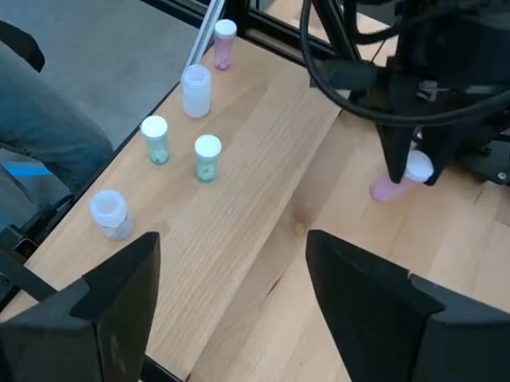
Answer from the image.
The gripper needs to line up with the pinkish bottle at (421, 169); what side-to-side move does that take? right by 17 cm
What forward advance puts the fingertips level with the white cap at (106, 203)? 19 cm
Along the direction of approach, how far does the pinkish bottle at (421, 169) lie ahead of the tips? 18 cm
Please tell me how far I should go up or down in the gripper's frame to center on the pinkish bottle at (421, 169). down by 3 cm
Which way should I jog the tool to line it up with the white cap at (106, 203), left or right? left
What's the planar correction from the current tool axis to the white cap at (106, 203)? left by 11 cm, down by 6 cm
